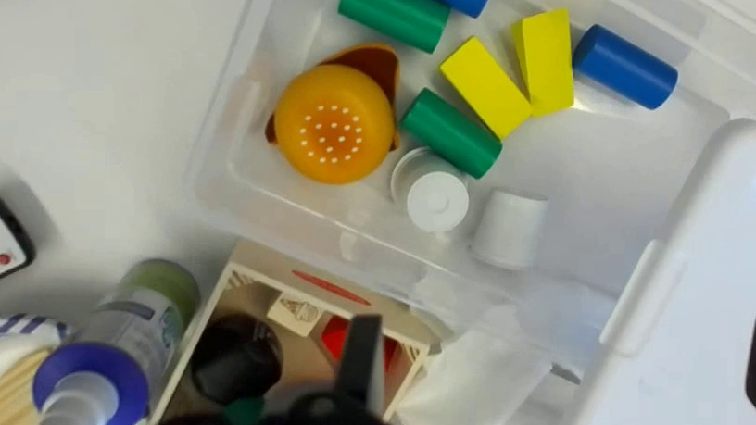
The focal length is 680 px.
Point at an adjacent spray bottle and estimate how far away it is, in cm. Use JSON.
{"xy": [99, 382], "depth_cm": 30.2}
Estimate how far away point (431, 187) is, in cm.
39.5
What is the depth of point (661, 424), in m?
0.39
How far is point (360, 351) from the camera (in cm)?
13.7
